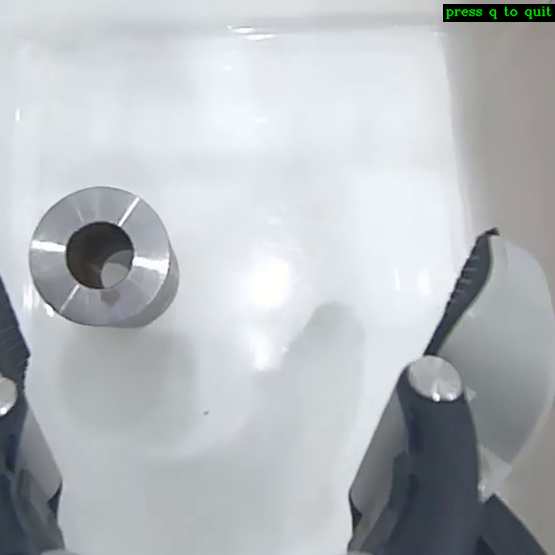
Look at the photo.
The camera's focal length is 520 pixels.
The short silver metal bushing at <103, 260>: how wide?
39 mm or so.
